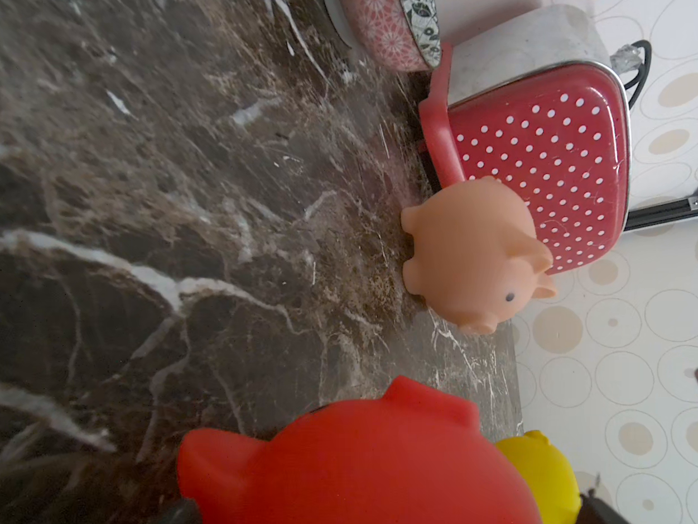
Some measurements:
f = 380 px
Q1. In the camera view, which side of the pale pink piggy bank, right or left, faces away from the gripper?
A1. right

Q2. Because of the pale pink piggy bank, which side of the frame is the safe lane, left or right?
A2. left

